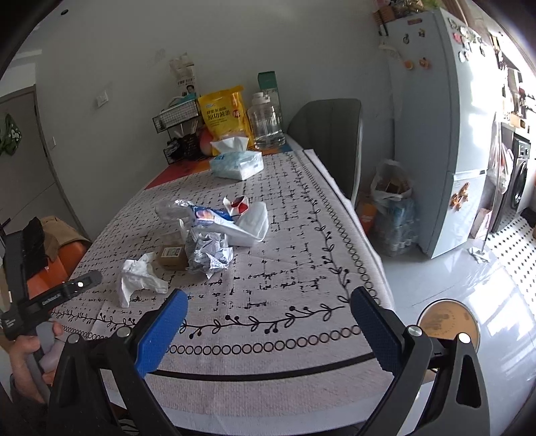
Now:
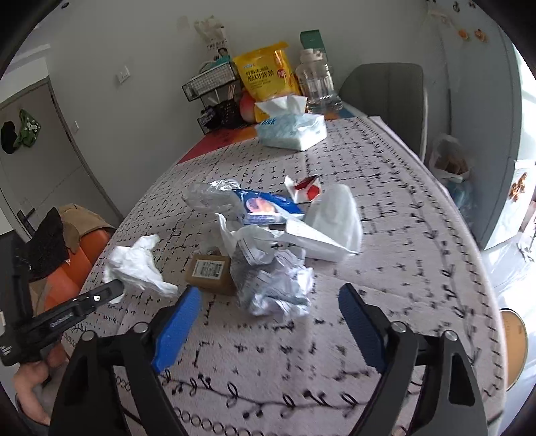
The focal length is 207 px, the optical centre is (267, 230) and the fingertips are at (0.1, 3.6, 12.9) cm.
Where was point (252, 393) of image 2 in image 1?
[195, 322]
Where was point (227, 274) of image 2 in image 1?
[183, 252]
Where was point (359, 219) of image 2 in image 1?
[268, 221]
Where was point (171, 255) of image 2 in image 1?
[144, 252]
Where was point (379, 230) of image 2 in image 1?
[281, 228]
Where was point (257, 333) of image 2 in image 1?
[200, 287]
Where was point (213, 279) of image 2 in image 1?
[174, 257]
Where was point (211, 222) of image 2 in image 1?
[173, 230]
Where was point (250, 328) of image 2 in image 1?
[196, 285]
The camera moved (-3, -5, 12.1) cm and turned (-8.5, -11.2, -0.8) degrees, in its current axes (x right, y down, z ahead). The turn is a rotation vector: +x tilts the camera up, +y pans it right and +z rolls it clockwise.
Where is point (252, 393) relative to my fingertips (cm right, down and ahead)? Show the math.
Match in image 1: (195, 322)
Lens distortion: too large to triangulate
Estimated depth ≈ 11.9 cm
Right of the camera ≈ -1.2 cm
Down from the camera ≈ 12.2 cm
From the fingertips = (right, down, depth) - fingertips = (-1.2, 12.2, 11.9) - (0.1, 3.6, 12.9) = (-1.3, 8.6, -1.0) cm
Between the fingers? no
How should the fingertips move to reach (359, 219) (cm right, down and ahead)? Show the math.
Match in image 1: (268, 221)
Lens distortion: too large to triangulate
Estimated depth ≈ 19.9 cm
Right of the camera ≈ 9.5 cm
Down from the camera ≈ -1.2 cm
From the fingertips = (right, down, depth) - fingertips = (9.5, -1.2, 19.9) - (0.1, 3.6, 12.9) = (9.4, -4.8, 7.0) cm
Between the fingers? no
